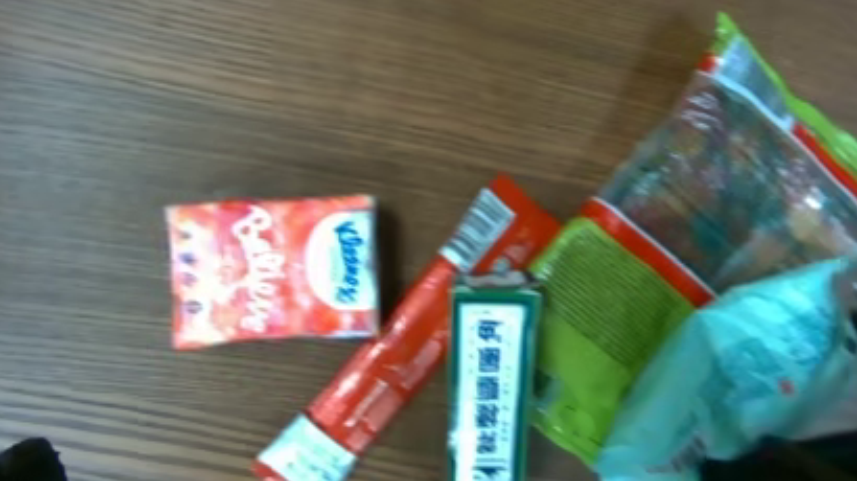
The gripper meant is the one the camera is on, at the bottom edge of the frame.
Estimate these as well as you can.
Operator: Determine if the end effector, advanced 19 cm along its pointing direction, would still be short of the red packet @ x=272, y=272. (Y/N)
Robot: N
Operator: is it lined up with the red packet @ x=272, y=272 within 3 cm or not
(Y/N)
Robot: N
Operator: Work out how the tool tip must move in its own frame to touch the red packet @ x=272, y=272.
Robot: left: 4.6 cm, down: 4.3 cm, forward: 13.6 cm
